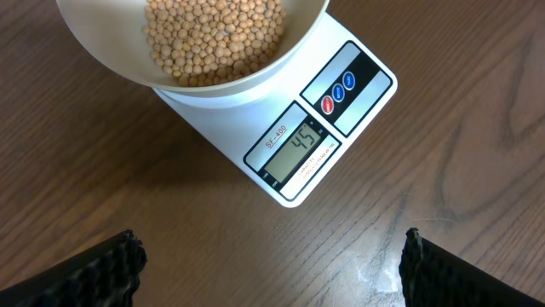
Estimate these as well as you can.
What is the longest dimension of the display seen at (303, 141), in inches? approximately 2.0 inches
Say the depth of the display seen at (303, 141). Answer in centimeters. approximately 23.8 centimeters
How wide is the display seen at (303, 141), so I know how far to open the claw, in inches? approximately 0.8 inches
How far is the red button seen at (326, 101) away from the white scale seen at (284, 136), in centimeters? approximately 4.8 centimeters
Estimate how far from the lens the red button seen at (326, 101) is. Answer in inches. approximately 9.5 inches
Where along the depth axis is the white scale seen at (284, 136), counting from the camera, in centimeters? approximately 23.7 centimeters
